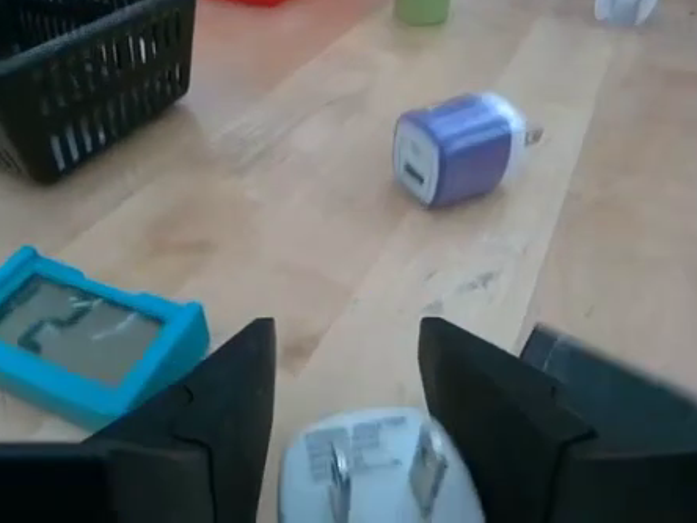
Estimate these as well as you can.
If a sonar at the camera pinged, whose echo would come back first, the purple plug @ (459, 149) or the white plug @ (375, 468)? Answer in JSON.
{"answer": "the white plug"}
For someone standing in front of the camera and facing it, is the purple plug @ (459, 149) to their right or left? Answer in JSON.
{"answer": "left"}
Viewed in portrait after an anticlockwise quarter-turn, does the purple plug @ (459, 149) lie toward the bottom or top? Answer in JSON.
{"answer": "top"}
